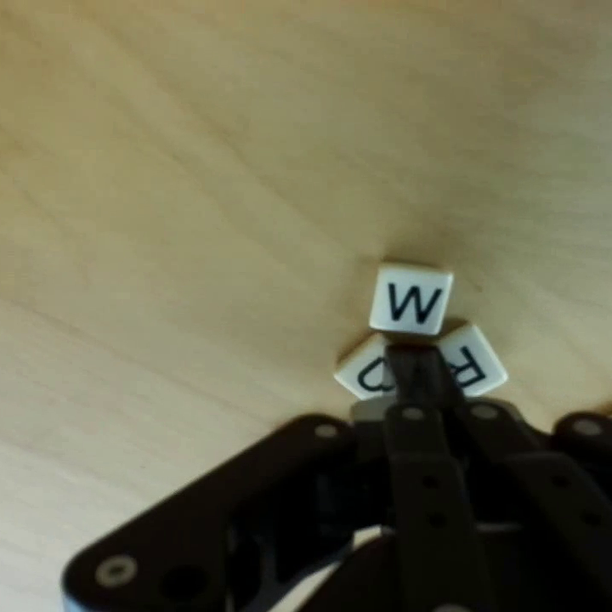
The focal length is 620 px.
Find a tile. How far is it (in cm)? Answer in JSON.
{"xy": [411, 286], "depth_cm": 15.6}
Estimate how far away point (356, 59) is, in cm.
13.4
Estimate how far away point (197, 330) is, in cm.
17.4
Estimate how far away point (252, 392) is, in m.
0.18
